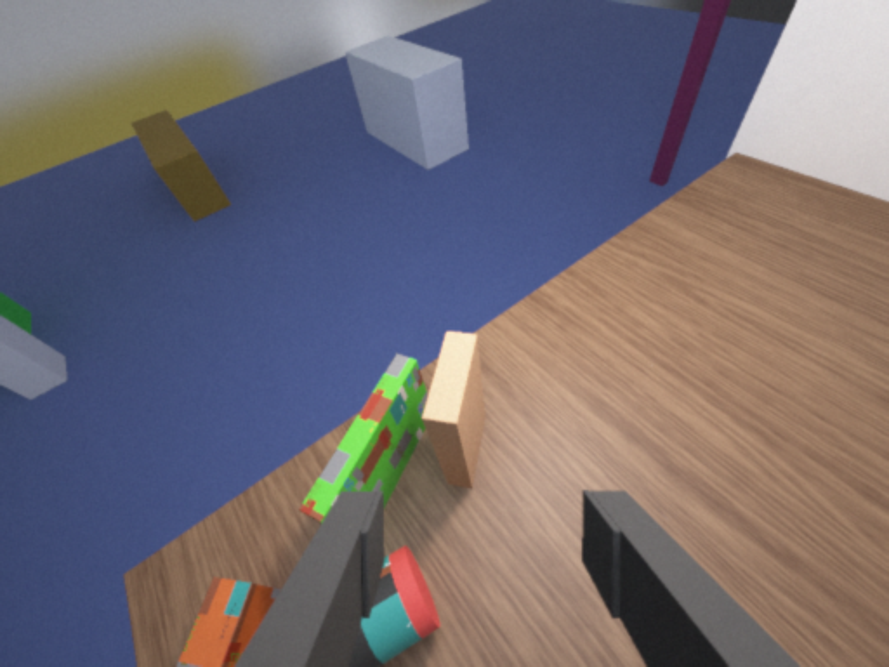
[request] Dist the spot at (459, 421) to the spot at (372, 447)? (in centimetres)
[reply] approximately 9.7 centimetres
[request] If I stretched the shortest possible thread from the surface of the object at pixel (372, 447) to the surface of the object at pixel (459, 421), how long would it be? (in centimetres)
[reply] approximately 3.5 centimetres
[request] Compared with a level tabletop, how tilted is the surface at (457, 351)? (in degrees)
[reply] approximately 0 degrees
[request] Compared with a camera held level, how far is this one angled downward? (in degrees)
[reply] approximately 51 degrees
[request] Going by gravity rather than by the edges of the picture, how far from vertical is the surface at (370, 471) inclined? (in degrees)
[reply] approximately 0 degrees
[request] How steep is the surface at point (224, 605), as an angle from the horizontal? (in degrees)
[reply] approximately 0 degrees
